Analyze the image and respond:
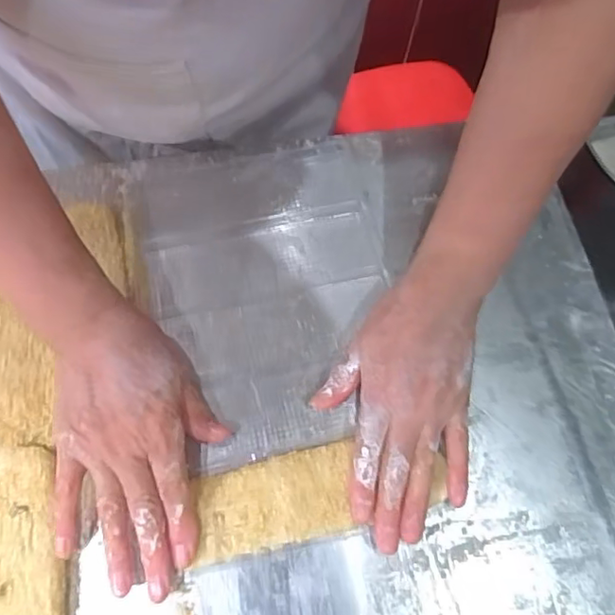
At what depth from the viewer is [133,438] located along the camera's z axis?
1.265ft

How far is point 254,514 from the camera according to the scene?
40.8 centimetres

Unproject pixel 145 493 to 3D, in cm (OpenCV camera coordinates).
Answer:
(-10.5, 11.8, 38.9)

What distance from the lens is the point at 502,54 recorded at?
1.193 feet

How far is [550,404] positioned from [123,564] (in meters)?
0.319

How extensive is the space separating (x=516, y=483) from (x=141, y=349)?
0.281m

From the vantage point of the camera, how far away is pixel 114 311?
0.383 meters

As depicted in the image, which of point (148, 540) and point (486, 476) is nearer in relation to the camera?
point (148, 540)

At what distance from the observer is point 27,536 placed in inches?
15.76

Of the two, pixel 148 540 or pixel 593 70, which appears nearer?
pixel 593 70

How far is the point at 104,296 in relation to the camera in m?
0.381

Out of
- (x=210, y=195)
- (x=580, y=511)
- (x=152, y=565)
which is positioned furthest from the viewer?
(x=210, y=195)

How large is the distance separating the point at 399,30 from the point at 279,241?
2.473ft

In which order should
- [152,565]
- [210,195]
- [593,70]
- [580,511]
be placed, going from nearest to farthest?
[593,70] < [152,565] < [580,511] < [210,195]

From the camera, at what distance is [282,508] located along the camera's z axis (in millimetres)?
409

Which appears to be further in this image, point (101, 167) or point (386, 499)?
point (101, 167)

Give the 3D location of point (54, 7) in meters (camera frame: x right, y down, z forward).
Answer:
(-0.164, -0.194, 0.358)

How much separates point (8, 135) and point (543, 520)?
437 millimetres

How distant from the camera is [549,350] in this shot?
0.461m

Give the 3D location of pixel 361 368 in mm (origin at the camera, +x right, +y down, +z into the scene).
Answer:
(39, 42, 422)

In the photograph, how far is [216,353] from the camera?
0.458 metres

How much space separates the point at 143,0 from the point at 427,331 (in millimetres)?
289

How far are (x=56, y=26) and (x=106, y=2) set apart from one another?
45mm
